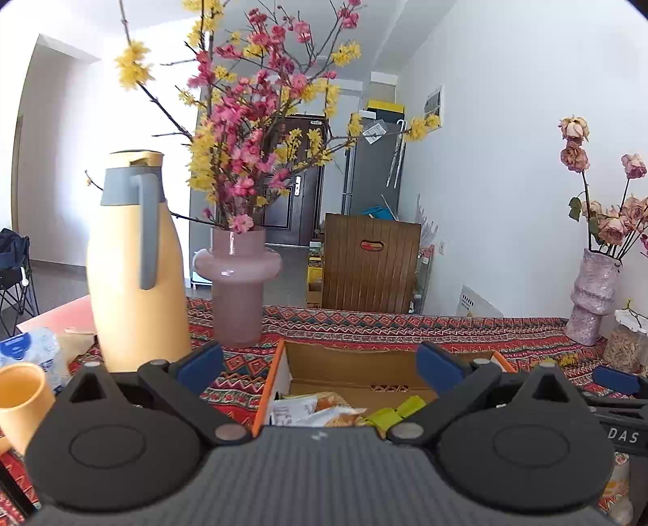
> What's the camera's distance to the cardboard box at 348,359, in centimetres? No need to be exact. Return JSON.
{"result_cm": 41}
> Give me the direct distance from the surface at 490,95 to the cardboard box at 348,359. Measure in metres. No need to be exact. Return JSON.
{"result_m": 1.60}
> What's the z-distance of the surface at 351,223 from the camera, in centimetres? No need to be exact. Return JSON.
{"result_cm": 122}
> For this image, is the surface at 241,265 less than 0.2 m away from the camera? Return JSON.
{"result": false}
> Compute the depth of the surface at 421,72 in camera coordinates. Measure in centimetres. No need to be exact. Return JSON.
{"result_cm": 228}
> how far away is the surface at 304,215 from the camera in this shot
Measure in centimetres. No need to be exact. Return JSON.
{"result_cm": 480}
